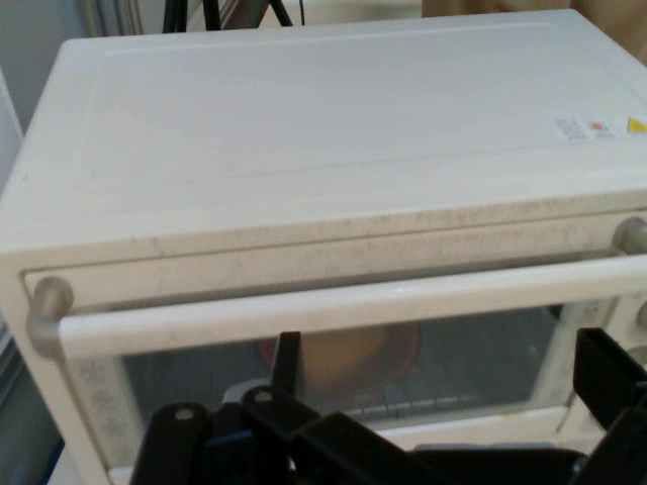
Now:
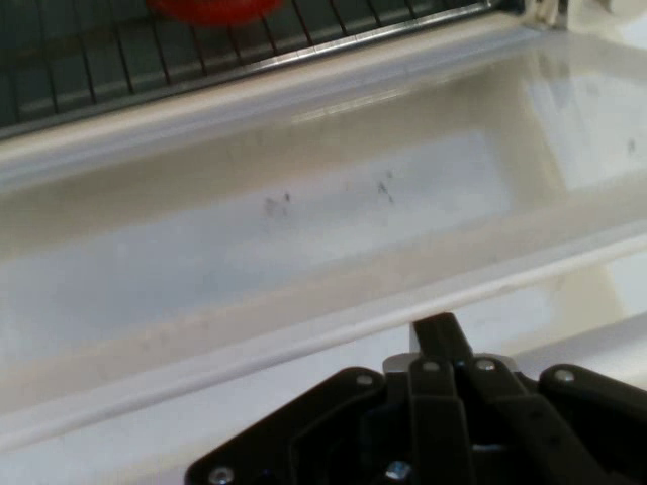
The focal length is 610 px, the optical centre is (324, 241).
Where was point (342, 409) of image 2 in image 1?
out of view
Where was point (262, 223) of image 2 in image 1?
out of view
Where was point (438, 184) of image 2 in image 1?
out of view
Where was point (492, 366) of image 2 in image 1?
on the gripper
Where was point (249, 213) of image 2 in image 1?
out of view
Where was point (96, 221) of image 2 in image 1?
out of view
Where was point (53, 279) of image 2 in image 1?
out of view
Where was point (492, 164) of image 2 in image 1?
out of view
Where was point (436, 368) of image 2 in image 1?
on the gripper
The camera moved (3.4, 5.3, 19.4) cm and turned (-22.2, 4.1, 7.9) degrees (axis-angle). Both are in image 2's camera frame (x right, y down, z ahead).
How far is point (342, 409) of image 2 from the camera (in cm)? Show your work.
Match in image 1: out of view, so can't triangulate
Depth: about 12.1 cm
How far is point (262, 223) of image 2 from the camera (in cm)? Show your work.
Match in image 1: out of view, so can't triangulate
Depth: about 40.2 cm
